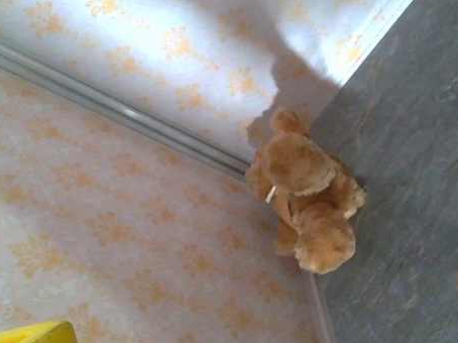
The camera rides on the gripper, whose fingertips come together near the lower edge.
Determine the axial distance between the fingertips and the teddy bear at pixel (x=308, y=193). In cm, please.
34.7 cm
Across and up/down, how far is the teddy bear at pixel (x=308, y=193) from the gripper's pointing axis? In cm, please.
5.2 cm right, 12.8 cm down
